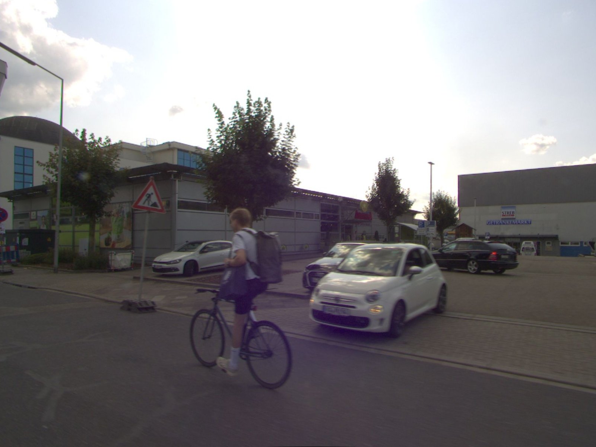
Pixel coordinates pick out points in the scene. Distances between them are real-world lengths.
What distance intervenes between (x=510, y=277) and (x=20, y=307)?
16.0m

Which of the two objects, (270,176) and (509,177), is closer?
(270,176)

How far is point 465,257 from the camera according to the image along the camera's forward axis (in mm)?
15298

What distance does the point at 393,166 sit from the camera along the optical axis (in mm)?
27363

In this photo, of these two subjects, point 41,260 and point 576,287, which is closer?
point 576,287

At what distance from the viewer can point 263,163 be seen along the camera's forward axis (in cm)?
1371

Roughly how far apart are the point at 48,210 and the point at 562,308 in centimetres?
3332

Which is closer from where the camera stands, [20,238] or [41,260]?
[41,260]

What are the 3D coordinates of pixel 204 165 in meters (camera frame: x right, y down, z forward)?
(-3.57, -2.13, 14.14)

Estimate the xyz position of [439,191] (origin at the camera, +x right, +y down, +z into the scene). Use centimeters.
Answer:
(1581, -341, 4043)

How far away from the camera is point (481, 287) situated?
11.1m

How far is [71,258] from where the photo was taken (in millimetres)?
19974

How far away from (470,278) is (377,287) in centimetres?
940

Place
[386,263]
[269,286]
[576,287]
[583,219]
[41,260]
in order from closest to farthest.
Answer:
[269,286]
[386,263]
[576,287]
[41,260]
[583,219]

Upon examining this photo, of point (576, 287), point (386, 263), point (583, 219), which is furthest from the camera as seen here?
point (583, 219)

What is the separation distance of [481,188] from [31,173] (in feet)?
203

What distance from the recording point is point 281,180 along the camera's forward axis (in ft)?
44.0

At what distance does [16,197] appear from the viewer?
33.4 meters

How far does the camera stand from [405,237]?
40441mm

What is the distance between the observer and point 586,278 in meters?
14.7

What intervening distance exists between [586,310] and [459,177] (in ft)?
187

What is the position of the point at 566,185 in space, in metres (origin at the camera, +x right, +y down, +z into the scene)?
(38.72, -5.30, 51.64)

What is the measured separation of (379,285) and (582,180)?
196 ft
